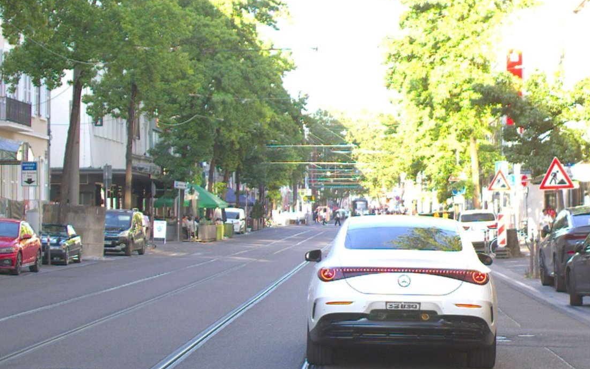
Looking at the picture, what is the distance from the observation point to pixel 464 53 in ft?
259

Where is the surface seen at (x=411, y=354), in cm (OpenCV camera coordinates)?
(106, 153, 1663)

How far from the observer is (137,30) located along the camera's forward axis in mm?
60104

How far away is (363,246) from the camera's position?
674 inches

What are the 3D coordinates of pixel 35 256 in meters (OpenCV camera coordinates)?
(-6.81, 1.88, 48.44)

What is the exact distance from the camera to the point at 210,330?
23.2 metres

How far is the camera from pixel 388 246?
17.1 m

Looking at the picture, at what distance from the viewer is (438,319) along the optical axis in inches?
647

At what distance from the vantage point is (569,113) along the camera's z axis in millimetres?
44594

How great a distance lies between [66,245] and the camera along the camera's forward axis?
56517 millimetres

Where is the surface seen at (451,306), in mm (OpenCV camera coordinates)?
(1405, 1089, 16428)

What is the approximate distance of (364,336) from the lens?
53.8 ft
